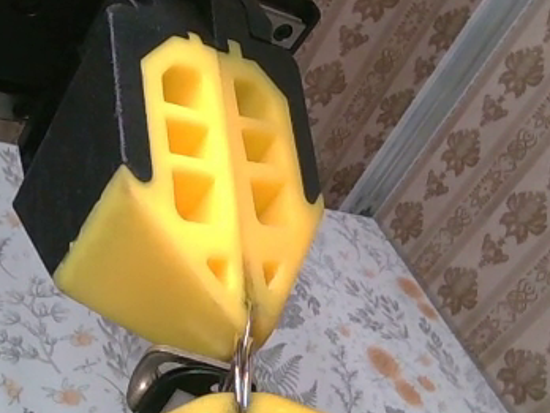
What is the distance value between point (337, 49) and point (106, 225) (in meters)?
0.76

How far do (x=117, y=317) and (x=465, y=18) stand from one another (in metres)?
0.85

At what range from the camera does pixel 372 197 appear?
3.313ft

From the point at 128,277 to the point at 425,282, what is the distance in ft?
2.78

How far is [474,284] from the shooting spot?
849mm

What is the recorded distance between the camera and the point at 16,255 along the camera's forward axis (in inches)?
21.19

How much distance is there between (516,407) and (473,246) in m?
0.21

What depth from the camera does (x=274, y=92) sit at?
0.14 metres

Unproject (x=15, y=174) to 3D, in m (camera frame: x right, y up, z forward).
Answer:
(-0.270, 0.033, 0.622)

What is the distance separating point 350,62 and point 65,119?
76.0cm

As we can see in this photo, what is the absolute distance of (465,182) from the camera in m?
0.89

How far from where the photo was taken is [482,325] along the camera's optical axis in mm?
830

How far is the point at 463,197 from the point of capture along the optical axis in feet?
2.91

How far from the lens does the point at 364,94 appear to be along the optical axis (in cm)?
89.2

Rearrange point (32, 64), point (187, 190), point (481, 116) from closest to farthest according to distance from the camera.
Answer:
point (187, 190) < point (32, 64) < point (481, 116)

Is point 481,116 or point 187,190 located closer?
point 187,190

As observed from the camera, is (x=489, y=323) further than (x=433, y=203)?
No

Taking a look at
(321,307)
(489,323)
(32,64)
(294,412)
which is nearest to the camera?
(294,412)

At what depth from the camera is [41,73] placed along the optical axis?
144 millimetres

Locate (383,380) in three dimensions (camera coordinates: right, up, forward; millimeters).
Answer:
(113, -182, 662)

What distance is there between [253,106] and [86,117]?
39mm

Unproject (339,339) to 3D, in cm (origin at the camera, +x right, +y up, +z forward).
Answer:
(6.8, -14.3, 67.8)

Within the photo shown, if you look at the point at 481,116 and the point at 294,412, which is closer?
the point at 294,412
